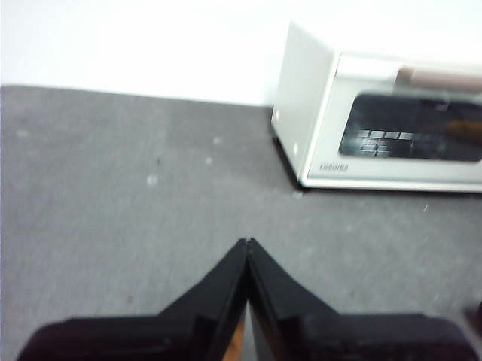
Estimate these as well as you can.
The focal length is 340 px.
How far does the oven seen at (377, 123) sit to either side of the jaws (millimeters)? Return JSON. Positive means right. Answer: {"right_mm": 164}
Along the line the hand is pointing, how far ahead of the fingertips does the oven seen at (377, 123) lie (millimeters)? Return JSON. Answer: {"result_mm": 326}
